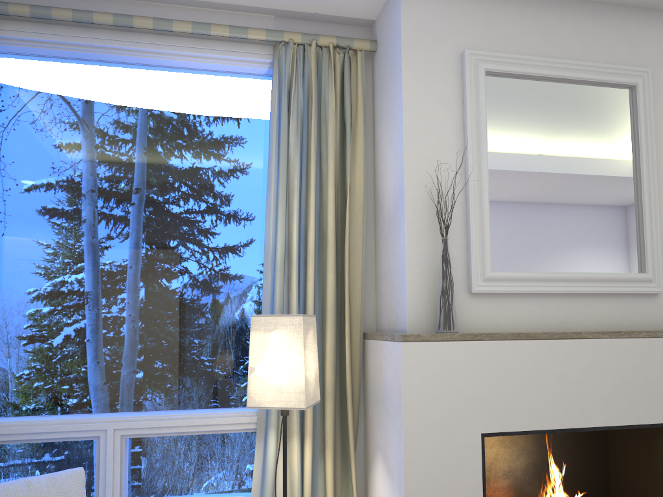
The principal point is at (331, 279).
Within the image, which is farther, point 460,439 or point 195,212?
point 195,212

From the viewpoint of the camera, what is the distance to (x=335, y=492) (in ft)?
7.54

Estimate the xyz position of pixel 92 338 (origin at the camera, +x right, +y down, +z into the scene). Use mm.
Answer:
(-956, 238, 2291)

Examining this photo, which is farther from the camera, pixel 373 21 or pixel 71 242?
pixel 373 21

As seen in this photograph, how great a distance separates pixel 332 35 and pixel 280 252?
1017 millimetres

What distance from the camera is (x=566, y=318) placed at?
2245mm

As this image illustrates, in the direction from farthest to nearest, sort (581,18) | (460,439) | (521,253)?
(581,18), (521,253), (460,439)

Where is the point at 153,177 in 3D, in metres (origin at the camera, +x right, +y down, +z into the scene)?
(-0.74, -0.42, 2.39)

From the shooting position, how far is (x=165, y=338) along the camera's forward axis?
7.72 feet

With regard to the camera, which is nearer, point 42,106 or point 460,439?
point 460,439

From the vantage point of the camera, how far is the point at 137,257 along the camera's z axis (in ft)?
7.72

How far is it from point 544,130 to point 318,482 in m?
1.67

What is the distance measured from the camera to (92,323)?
90.4 inches

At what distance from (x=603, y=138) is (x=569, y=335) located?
84cm

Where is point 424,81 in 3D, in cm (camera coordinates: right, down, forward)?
(35, -75, 219)

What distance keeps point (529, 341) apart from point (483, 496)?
1.88ft

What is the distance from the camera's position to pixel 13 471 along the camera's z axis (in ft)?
7.02

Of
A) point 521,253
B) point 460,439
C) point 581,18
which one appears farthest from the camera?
point 581,18

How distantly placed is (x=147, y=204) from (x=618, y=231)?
193 centimetres

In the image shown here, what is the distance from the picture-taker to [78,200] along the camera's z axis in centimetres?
232

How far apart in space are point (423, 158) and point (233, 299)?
38.1 inches

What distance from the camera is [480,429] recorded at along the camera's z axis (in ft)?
6.64

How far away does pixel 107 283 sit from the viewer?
2.32 m
